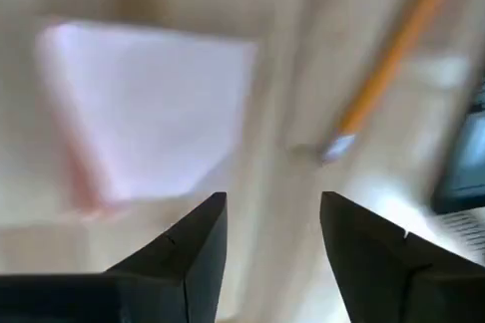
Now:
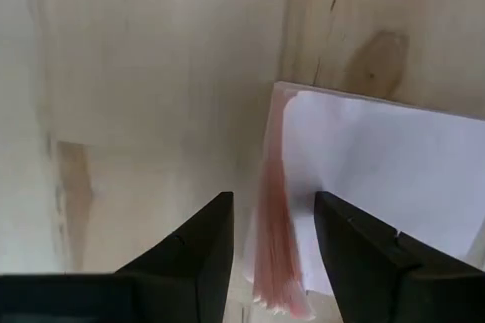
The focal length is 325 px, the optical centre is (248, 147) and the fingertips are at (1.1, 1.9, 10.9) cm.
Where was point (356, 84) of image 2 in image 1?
[115, 6]
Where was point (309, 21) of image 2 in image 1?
out of view
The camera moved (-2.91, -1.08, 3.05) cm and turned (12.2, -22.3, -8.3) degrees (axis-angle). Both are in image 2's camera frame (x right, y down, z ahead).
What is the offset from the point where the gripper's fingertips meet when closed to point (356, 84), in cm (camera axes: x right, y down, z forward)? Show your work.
Same point in image 1: (115, 6)
Lens distortion: small
Corrected for the turn = (115, 6) rotated by (-12.2, 22.3, 8.3) degrees = (266, 82)
Parallax in x = 266 - 356 = -90 px
Pixels from centre = 266 - 248 = 18 px
Depth = (focal length * move right - pixels from centre * move ahead) / parallax = (325 * (-2.91) - 18 * 3.05) / (-90) = (-945.75 - 54.9) / (-90) = -1000.65 / (-90) = 11.1 cm
Right of the camera = (x - centre x) * depth / focal length = (356 - 248) * 11.1 / 325 = 3.7 cm
Down from the camera = (y - centre y) * depth / focal length = (84 - 147) * 11.1 / 325 = -2.2 cm
From the fingertips = (right, down, depth) - fingertips = (3.7, -2.2, 11.1) - (1.1, 1.9, 10.9) = (2.6, -4.1, 0.2) cm
Between the fingers? no
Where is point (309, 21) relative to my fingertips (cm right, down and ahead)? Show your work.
Same point in image 1: out of view, so can't triangulate
Estimated depth ~ 9.9 cm
Right of the camera = (x - centre x) * depth / focal length = (309 - 248) * 9.9 / 325 = 1.9 cm
Down from the camera = (y - centre y) * depth / focal length = (21 - 147) * 9.9 / 325 = -3.8 cm
From the fingertips = (right, down, depth) - fingertips = (1.9, -3.8, 9.9) - (1.1, 1.9, 10.9) = (0.8, -5.7, -1.0) cm
Between the fingers? no
